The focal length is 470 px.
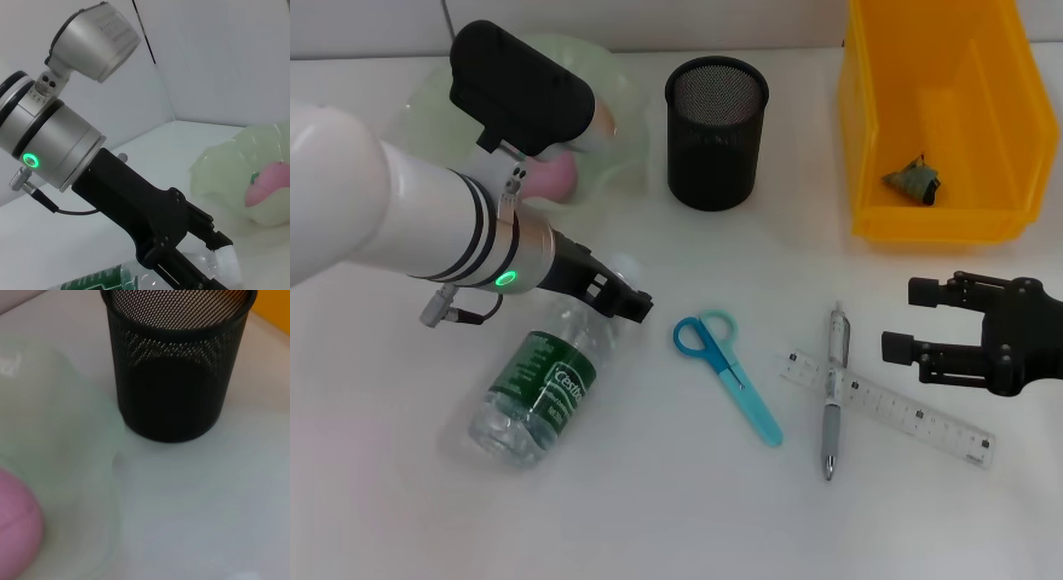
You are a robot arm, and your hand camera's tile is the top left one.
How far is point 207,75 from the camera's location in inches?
32.82

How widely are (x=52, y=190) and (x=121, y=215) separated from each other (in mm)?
527

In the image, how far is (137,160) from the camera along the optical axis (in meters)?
0.844

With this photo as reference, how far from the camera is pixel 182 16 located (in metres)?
0.817

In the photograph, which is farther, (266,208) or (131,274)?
(266,208)

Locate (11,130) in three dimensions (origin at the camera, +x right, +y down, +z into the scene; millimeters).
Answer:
(-89, -9, 325)

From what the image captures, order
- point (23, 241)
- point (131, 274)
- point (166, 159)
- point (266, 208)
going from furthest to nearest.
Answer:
point (166, 159)
point (23, 241)
point (266, 208)
point (131, 274)

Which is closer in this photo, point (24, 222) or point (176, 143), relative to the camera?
point (24, 222)

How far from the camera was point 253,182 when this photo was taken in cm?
50.6

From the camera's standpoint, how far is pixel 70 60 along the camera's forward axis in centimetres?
31.7

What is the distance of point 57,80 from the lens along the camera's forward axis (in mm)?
332

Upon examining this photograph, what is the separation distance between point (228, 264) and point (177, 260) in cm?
6.5

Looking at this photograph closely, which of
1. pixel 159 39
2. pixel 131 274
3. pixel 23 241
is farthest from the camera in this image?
pixel 159 39

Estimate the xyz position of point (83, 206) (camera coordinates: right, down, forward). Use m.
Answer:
(-0.094, 0.094, 0.724)

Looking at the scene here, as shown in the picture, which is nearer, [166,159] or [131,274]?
[131,274]

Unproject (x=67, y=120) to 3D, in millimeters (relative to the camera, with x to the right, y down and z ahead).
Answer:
(-54, -17, 336)

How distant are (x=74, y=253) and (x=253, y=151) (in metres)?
0.258

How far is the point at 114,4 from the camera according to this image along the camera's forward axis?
0.913m

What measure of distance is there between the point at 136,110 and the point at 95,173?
64.2 cm

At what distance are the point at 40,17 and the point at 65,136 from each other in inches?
22.86

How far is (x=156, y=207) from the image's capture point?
350mm

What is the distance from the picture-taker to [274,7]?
0.627 meters

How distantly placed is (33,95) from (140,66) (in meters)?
0.647
